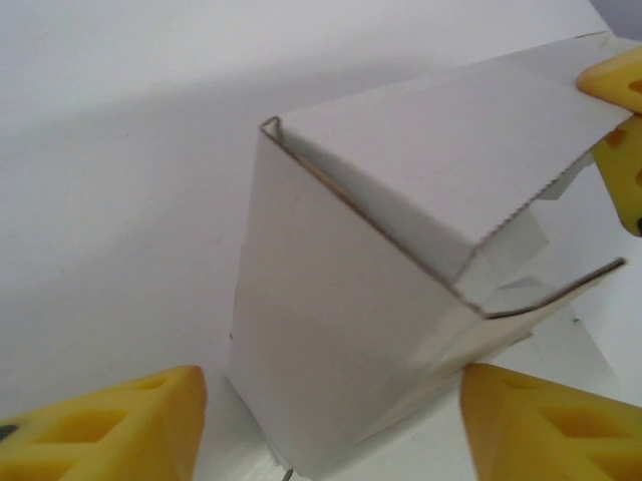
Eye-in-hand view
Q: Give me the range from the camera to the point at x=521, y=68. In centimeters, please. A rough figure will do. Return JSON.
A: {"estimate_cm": 9}
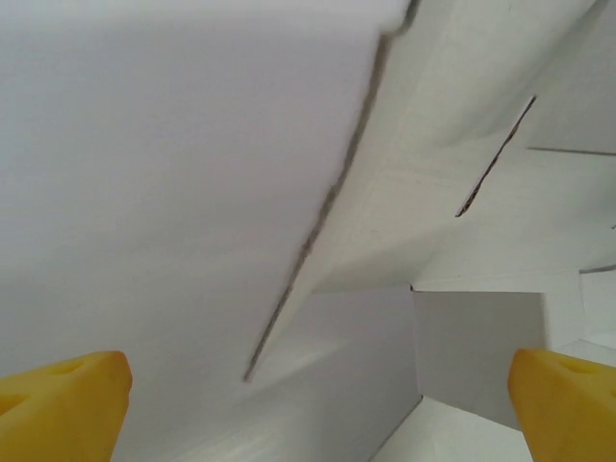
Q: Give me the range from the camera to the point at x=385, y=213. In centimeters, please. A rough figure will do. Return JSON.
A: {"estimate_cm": 20}
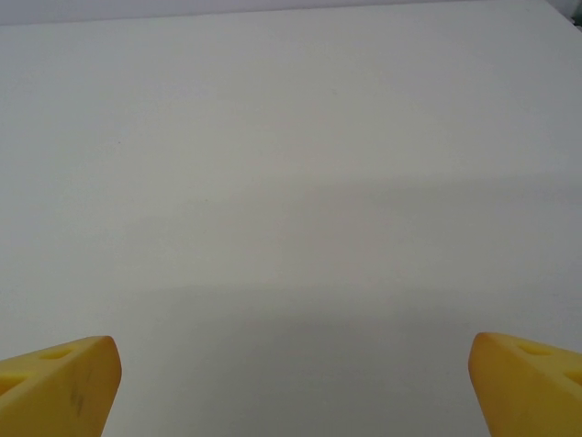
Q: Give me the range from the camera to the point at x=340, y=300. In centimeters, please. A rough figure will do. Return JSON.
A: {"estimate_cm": 17}
